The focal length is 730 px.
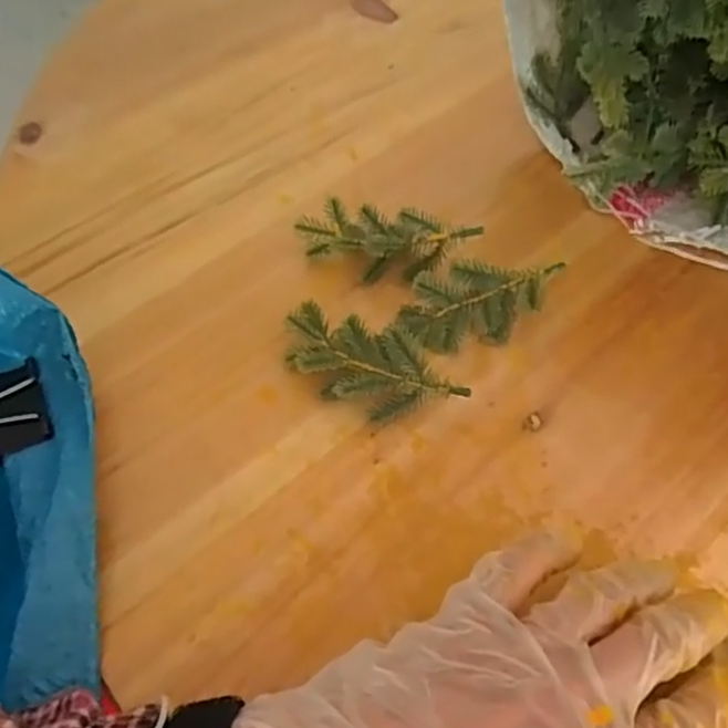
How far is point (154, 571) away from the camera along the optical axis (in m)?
0.296

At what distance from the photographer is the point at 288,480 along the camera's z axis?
1.043 feet

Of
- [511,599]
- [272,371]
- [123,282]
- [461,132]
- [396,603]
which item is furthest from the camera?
[461,132]

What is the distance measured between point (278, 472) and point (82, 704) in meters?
0.128

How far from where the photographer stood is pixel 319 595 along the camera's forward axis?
0.288 metres

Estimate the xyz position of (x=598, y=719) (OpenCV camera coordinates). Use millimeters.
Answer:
(64, 97, 201)

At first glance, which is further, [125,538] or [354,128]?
[354,128]

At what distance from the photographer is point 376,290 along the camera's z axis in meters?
0.384

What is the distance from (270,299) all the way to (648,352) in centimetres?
19.0

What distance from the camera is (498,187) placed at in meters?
0.428

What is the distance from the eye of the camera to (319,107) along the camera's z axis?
0.481 m

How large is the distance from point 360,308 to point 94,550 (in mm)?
174

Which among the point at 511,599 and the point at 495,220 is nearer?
the point at 511,599

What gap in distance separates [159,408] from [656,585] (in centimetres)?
22.6

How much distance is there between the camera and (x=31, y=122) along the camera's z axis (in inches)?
19.32

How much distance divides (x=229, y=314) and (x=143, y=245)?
80 mm

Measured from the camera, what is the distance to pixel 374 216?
38.8 cm

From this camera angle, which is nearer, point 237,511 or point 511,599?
point 511,599

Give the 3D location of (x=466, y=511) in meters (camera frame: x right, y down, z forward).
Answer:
(0.042, 0.061, 0.302)

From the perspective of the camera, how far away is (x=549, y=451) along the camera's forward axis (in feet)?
1.041

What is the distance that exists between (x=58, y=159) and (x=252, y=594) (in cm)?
32.6

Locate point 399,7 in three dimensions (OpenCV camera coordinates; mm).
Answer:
(27, -268, 551)

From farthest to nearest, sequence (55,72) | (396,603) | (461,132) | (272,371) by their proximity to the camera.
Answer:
(55,72) → (461,132) → (272,371) → (396,603)
